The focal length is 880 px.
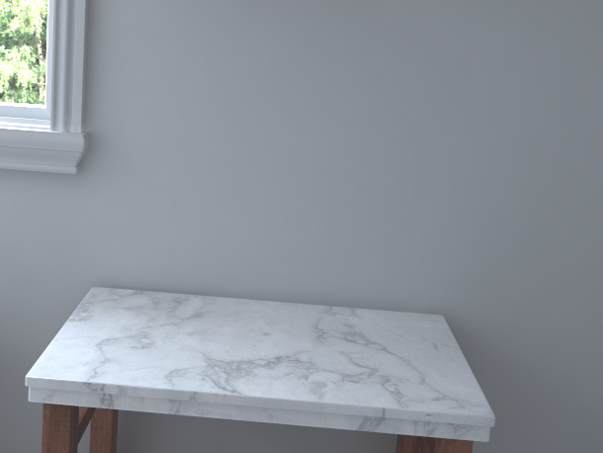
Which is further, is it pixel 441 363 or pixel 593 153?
pixel 593 153

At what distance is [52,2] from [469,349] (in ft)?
4.16

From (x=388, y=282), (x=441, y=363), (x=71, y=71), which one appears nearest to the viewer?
(x=441, y=363)

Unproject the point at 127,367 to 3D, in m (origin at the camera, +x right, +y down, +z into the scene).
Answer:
(-0.32, 0.26, 1.62)

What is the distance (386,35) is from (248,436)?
101 centimetres

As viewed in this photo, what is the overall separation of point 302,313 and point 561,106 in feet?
2.44

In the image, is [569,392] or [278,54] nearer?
[278,54]

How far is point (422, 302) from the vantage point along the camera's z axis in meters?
2.10

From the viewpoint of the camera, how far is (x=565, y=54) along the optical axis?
197 centimetres

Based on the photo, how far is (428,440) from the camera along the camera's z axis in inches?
72.6

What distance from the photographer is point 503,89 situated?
199cm

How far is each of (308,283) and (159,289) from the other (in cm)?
35

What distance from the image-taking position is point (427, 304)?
2.10 metres

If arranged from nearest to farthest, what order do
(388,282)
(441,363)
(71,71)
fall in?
(441,363), (71,71), (388,282)

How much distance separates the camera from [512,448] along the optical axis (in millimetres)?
2184

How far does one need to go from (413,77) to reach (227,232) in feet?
1.82

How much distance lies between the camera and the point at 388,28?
1.95 meters

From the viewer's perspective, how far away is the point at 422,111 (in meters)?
1.99

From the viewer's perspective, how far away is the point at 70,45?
1.93m

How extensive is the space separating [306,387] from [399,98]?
721mm

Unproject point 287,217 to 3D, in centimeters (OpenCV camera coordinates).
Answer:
(-3, -2, 205)

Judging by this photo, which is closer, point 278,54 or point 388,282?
point 278,54

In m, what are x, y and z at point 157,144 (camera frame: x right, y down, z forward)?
(-0.33, -0.19, 2.00)
